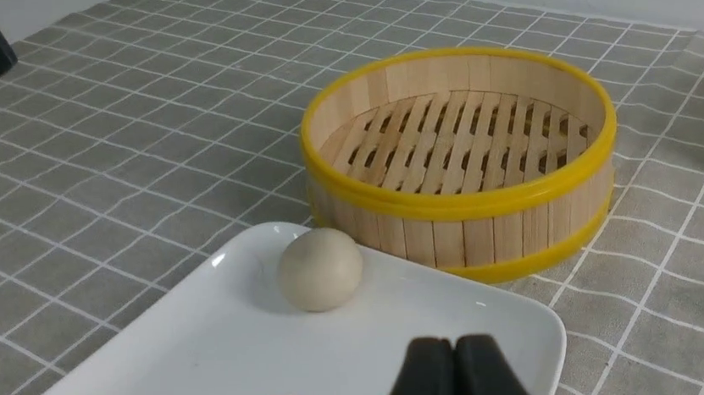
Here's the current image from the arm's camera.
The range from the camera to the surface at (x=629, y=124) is 63.1 cm.
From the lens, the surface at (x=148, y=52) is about 87.0 cm away.
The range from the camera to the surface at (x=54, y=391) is 41.5 cm.
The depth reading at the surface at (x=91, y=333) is 49.3 cm.
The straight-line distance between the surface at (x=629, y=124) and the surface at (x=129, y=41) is 56.7 cm.
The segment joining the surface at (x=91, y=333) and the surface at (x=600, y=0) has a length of 60.9 cm.
